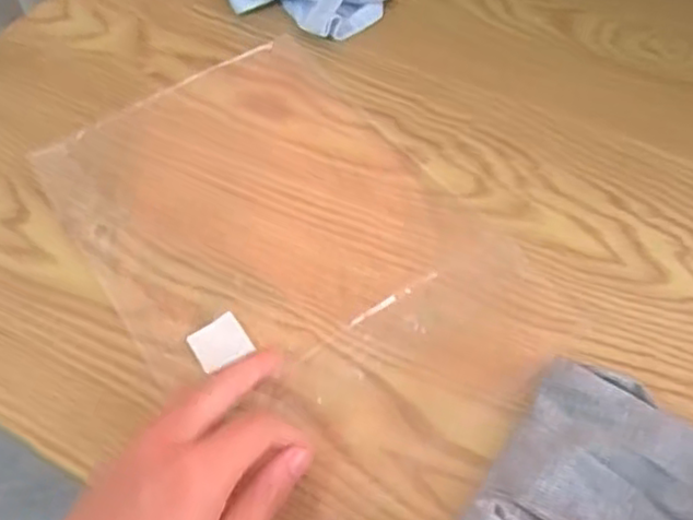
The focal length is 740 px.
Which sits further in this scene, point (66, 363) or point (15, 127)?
point (15, 127)

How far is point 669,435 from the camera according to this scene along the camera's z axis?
1.130ft

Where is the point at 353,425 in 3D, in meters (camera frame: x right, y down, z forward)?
(0.004, 0.086, 0.384)

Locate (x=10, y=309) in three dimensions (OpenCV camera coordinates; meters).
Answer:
(-0.207, 0.031, 0.453)

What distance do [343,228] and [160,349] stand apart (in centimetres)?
13.5

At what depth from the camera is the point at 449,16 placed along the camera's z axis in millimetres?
615

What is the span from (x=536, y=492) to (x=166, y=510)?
0.552 feet

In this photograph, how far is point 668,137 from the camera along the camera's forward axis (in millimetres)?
501

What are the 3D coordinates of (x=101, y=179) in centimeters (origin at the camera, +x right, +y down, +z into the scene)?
(-17.0, -5.5, 50.9)

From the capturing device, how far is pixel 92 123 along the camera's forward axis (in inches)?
21.51

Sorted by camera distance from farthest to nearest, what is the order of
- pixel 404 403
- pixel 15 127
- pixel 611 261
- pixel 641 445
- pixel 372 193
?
pixel 15 127 → pixel 372 193 → pixel 611 261 → pixel 404 403 → pixel 641 445

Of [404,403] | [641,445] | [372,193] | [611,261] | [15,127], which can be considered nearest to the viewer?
[641,445]

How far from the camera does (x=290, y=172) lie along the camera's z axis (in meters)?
0.505

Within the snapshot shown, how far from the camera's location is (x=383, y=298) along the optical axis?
0.433 meters

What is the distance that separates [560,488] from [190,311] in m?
0.227

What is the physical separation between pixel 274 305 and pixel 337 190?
99 mm

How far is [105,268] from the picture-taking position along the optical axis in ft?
1.522

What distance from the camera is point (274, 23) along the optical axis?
618mm

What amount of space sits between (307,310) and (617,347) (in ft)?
0.570

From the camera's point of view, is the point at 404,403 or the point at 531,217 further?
the point at 531,217

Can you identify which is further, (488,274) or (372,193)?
(372,193)

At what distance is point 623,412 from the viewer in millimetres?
354

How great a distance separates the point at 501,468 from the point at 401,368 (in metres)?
0.077
